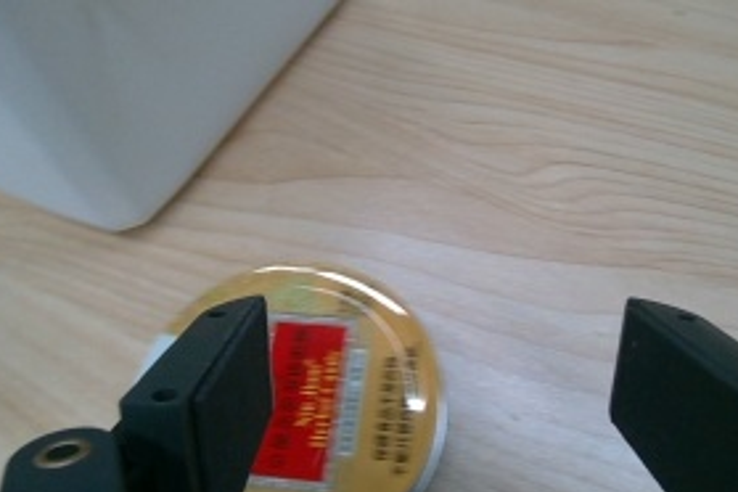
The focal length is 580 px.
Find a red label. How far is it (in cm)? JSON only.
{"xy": [308, 342], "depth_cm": 13.5}
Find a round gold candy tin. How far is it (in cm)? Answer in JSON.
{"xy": [347, 456], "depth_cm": 12.2}
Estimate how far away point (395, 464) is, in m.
0.121
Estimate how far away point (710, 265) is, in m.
0.165
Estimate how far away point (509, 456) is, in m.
0.143
